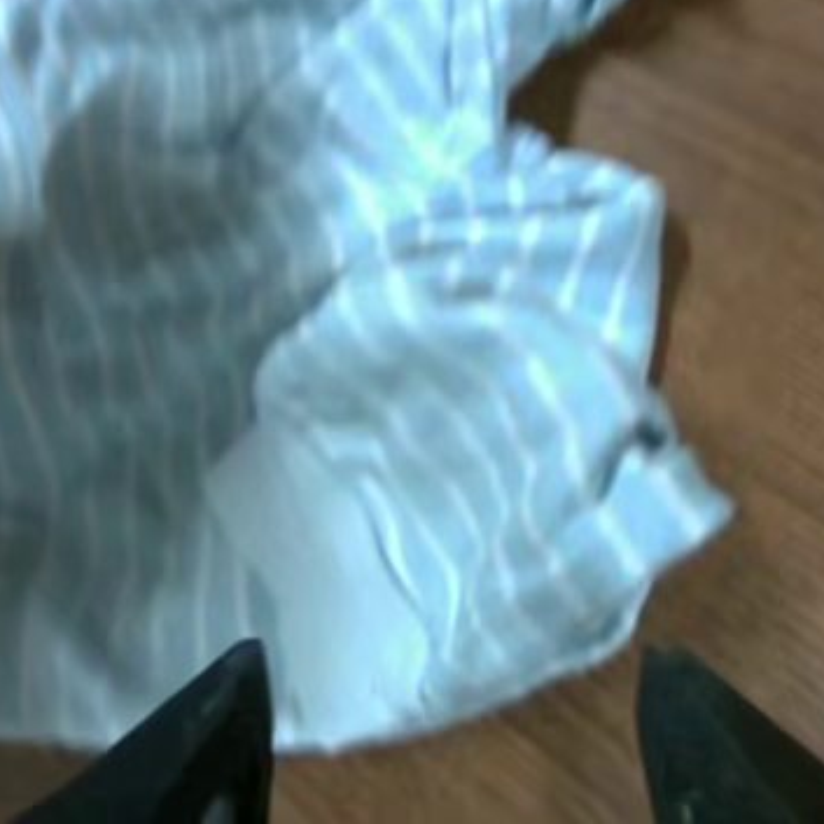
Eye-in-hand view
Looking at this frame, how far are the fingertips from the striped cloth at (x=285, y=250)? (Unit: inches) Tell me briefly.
The fingertips are 4.5 inches from the striped cloth.
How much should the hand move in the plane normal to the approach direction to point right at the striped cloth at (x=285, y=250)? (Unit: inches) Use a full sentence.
It's 1.7 inches to the left and 1.2 inches up in the gripper's frame.
